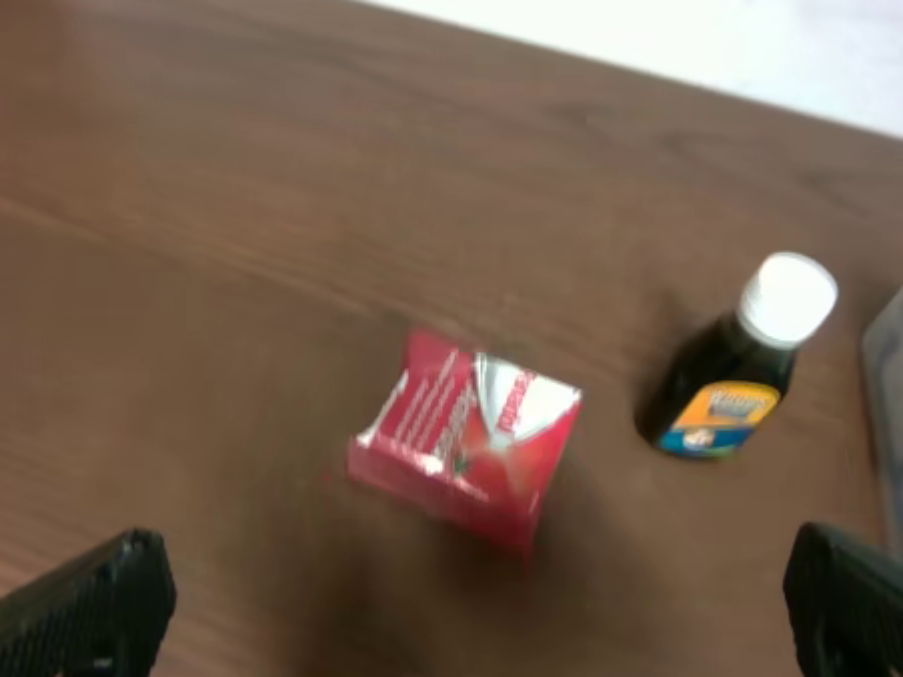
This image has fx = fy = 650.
Query: If the image were mistakenly rotated 180 degrees, which side of centre would the white cap at (789,295) land on, left or right? Format: JSON
Result: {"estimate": "left"}
Query: If the gripper was sweeping leftward in the camera view to line up with the white cap at (789,295) and stopped now, which describes its error, stopped short or overshot? Format: JSON
Result: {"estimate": "overshot"}
